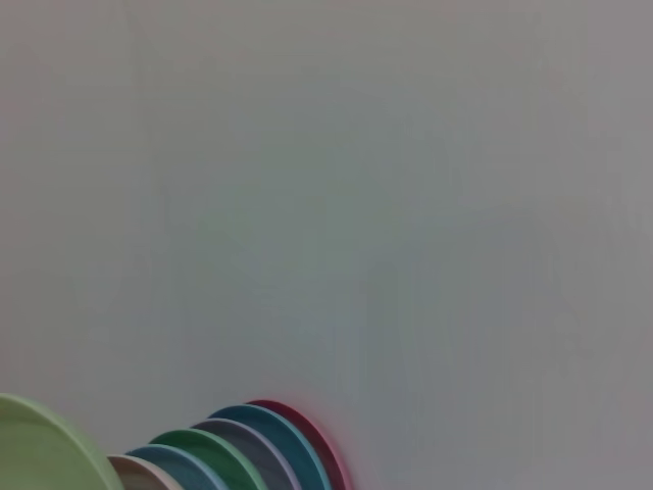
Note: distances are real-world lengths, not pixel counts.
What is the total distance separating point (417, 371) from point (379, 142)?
7.62 inches

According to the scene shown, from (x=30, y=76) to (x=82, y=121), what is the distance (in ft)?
0.31

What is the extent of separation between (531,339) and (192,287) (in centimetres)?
33.6

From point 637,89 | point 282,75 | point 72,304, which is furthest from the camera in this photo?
point 72,304

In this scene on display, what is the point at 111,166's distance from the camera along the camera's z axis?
66.6 cm

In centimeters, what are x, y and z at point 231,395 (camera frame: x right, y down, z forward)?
(-10.3, 15.0, 62.3)

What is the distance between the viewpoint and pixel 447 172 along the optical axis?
0.49 meters

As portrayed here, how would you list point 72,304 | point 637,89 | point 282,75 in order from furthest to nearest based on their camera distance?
point 72,304, point 282,75, point 637,89

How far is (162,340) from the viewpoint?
66.1 centimetres

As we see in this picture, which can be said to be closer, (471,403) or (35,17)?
(471,403)

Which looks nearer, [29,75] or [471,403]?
[471,403]

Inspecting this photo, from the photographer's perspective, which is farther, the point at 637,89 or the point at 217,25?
the point at 217,25

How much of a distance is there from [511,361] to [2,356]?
2.121 feet

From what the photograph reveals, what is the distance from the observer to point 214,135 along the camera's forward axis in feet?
1.94

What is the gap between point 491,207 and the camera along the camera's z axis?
18.65 inches

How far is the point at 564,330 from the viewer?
458 mm

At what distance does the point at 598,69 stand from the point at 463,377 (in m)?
0.25

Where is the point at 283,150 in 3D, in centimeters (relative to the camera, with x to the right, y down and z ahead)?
(-4.5, -8.7, 55.7)

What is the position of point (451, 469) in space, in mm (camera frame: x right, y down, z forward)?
(97, 184, 514)

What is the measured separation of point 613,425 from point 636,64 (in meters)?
0.25

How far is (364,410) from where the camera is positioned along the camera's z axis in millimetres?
548

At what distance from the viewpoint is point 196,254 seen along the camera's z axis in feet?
2.04

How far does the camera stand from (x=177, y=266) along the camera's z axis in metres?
0.64
